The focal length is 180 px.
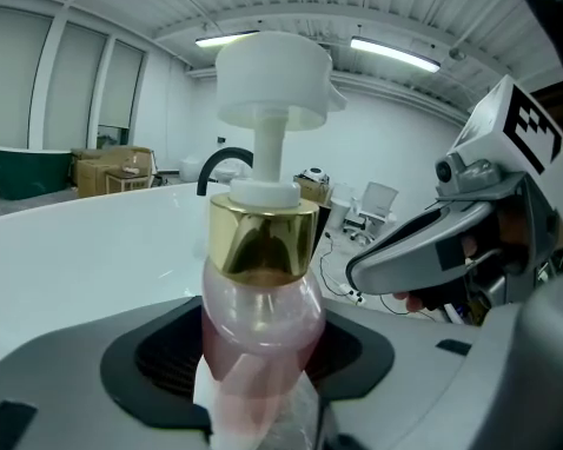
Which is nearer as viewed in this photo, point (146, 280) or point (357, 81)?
point (146, 280)

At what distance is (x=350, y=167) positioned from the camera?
3.347 meters

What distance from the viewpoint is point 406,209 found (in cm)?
336.7

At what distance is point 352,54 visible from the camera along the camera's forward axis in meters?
2.199

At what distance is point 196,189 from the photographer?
3.189ft

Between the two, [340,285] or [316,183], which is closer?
[340,285]

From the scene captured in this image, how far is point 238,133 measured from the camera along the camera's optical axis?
3.553 meters

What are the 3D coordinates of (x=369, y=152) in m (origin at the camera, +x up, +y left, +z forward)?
(1.337, -1.719, 3.177)

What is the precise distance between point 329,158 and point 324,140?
35.7 centimetres

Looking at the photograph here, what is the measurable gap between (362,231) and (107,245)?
9.930ft

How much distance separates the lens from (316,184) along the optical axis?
2745 mm

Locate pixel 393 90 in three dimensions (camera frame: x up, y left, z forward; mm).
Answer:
(2185, -2020, 2375)

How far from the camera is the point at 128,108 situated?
7.191 ft

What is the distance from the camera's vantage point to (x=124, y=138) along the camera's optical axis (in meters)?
2.392

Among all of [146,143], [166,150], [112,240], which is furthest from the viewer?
[166,150]

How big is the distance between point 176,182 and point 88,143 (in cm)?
184.3

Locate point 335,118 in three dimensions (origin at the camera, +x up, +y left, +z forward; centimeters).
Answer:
(200.8, -109.8, 308.9)

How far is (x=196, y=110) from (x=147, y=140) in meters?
1.497

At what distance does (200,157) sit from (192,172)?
0.677 metres

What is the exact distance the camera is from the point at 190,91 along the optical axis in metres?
3.266

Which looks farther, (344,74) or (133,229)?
(344,74)

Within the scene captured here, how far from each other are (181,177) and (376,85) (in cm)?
424.2

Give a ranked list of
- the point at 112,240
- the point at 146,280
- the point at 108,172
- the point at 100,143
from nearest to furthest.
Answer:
the point at 112,240 < the point at 146,280 < the point at 108,172 < the point at 100,143
